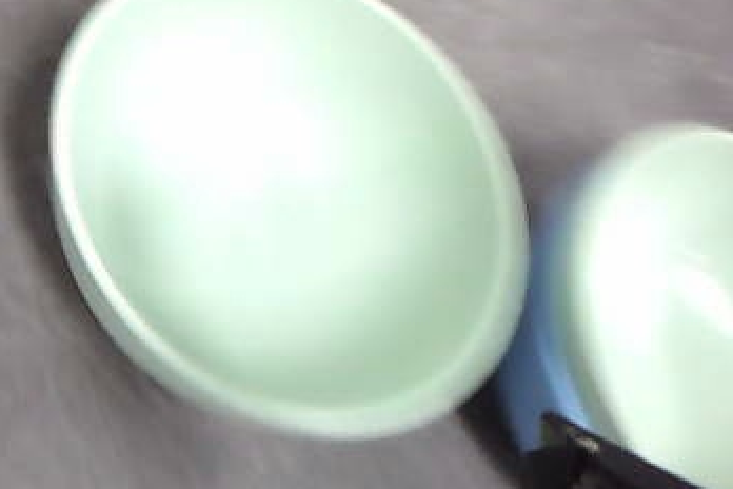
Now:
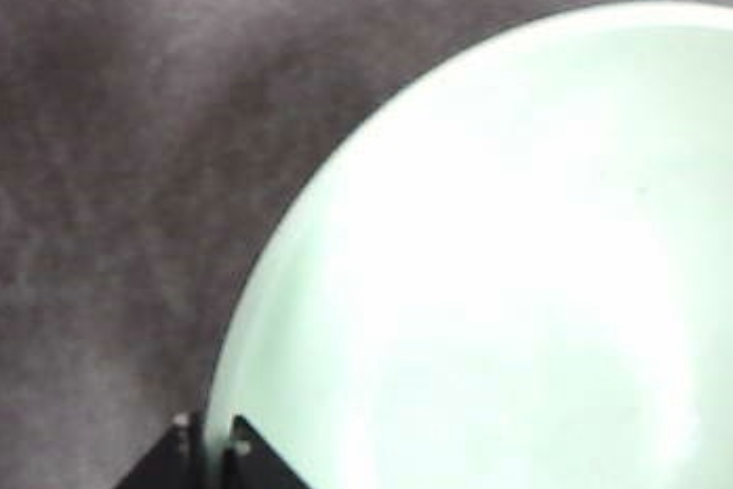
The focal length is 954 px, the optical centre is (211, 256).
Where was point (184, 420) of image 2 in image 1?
on the gripper
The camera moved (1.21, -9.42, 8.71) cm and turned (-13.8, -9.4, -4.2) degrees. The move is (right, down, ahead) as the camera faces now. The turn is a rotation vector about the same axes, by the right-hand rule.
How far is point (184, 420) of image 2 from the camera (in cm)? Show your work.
In image 1: it moves with the camera, so can't triangulate
Depth by eye ≈ 12.9 cm
